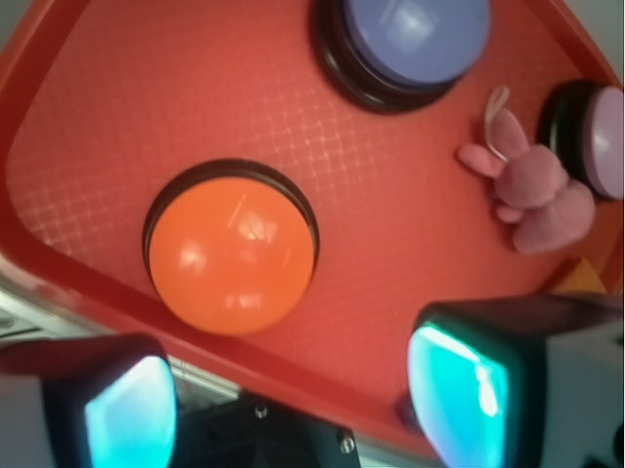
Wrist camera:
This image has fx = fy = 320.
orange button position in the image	column 232, row 249
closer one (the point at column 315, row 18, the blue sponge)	not in the image
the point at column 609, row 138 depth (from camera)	17.1 cm
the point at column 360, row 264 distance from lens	18.7 cm
